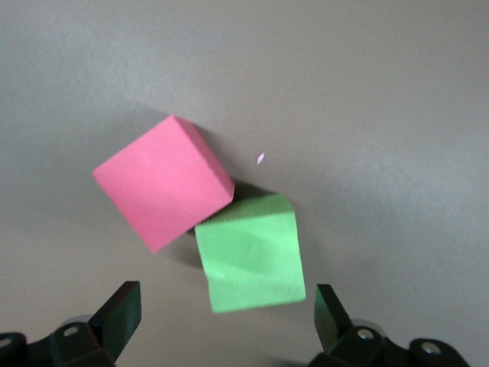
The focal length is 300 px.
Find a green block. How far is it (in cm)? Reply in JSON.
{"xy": [250, 262], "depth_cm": 18.1}
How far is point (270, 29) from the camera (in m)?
0.216
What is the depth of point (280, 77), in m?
0.221
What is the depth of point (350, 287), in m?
0.251
